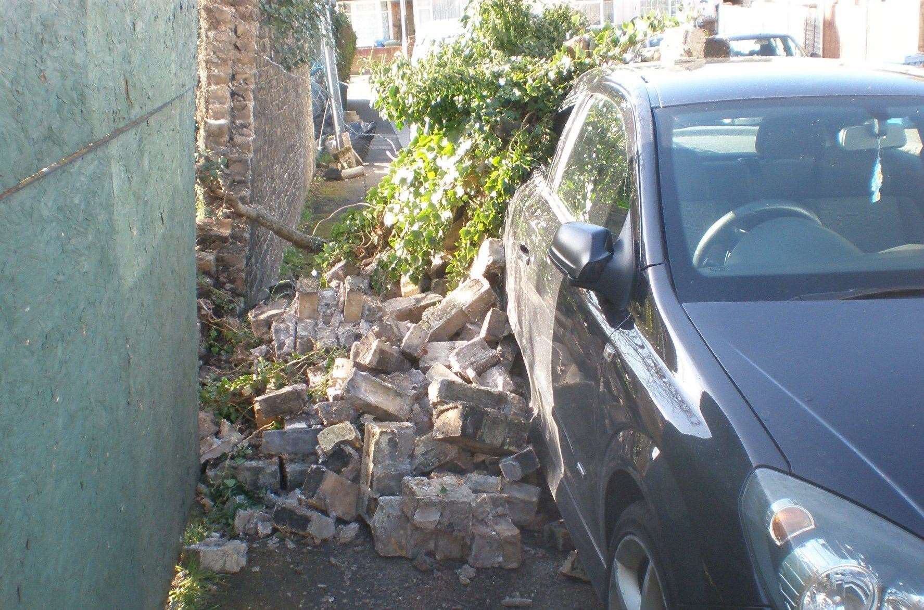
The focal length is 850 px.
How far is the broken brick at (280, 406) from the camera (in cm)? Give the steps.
Endpoints: (254, 414), (307, 393)
Physical size ≈ 30.5 cm
Size in pixels = sqrt((307 - 254)^2 + (414 - 393)^2) = 57 px
Depth = focal length * physical size / size in pixels = 850 * 30.5 / 57 = 454.8 cm
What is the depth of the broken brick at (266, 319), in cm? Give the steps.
Endpoints: (280, 299), (258, 337)
Physical size ≈ 31.1 cm
Size in pixels = sqrt((280 - 258)^2 + (337 - 299)^2) = 44 px
Depth = focal length * physical size / size in pixels = 850 * 31.1 / 44 = 600.8 cm
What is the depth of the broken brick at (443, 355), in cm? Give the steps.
Endpoints: (419, 368), (467, 342)
Physical size ≈ 32.6 cm
Size in pixels = sqrt((467 - 419)^2 + (368 - 342)^2) = 55 px
Depth = focal length * physical size / size in pixels = 850 * 32.6 / 55 = 503.8 cm
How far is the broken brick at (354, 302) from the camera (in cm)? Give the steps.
Endpoints: (355, 275), (354, 322)
Physical size ≈ 32.3 cm
Size in pixels = sqrt((355 - 354)^2 + (322 - 275)^2) = 47 px
Depth = focal length * physical size / size in pixels = 850 * 32.3 / 47 = 584.1 cm
